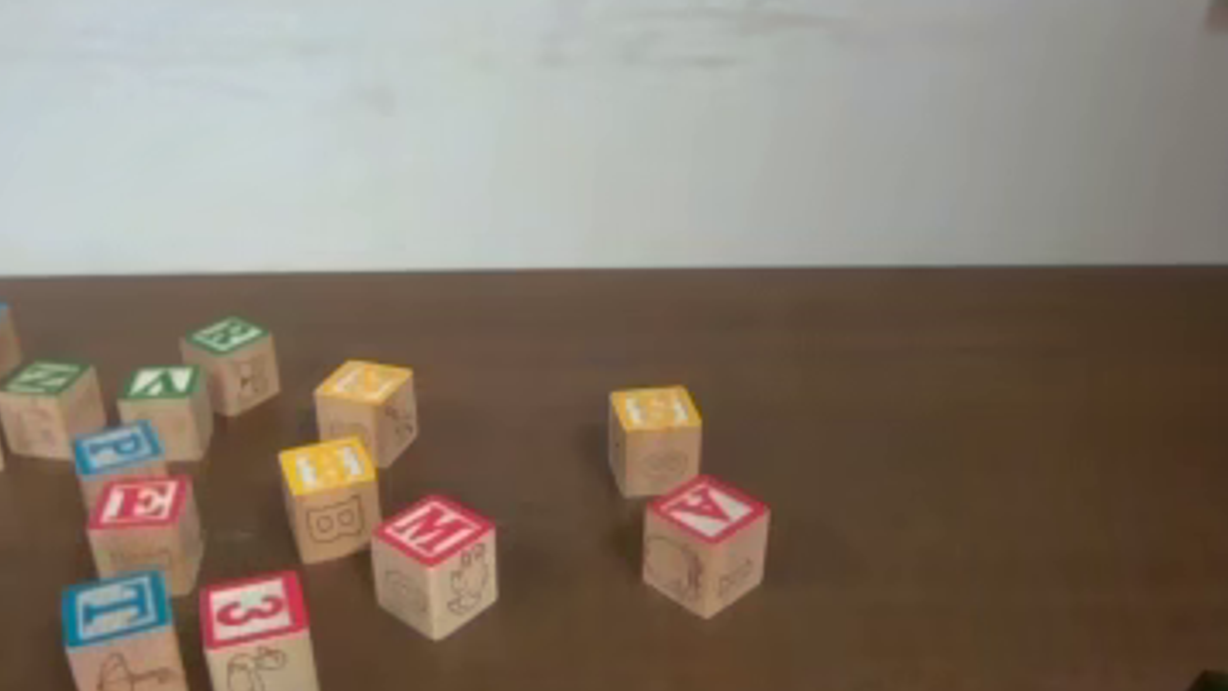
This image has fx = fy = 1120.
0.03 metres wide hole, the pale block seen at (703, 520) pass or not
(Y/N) N
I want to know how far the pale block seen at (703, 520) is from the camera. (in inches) about 14.4 inches
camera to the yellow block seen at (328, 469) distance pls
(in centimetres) about 39.9 centimetres
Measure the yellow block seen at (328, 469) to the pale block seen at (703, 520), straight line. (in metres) about 0.133 metres
